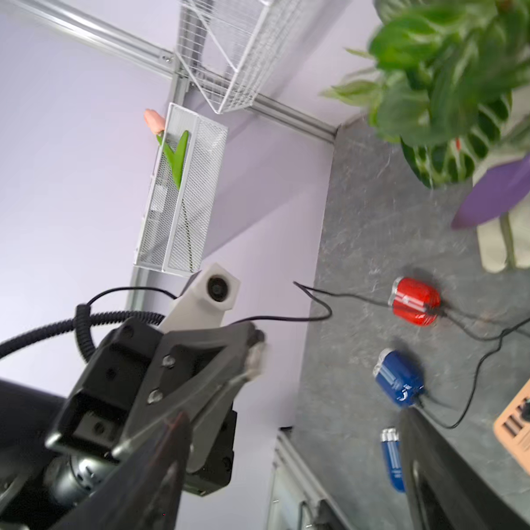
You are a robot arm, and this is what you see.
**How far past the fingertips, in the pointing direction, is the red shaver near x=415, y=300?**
Still 0.279 metres.

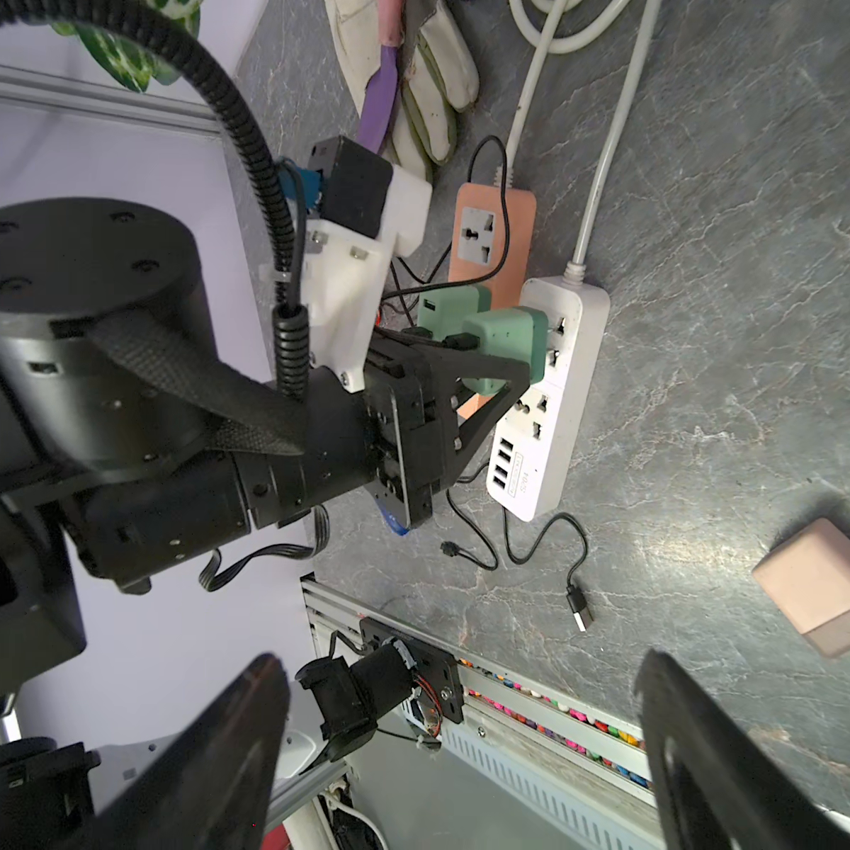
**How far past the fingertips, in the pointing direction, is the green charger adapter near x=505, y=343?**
Still 0.194 metres.

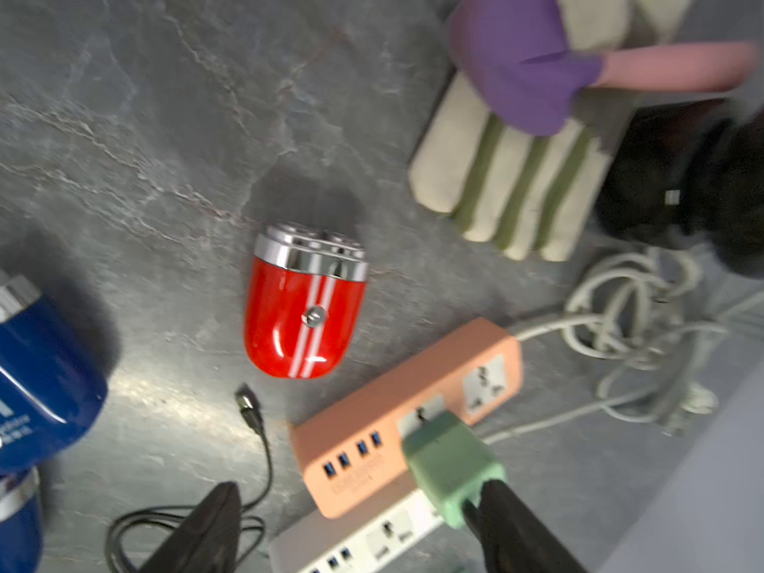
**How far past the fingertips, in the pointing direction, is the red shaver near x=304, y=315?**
Still 0.070 metres.

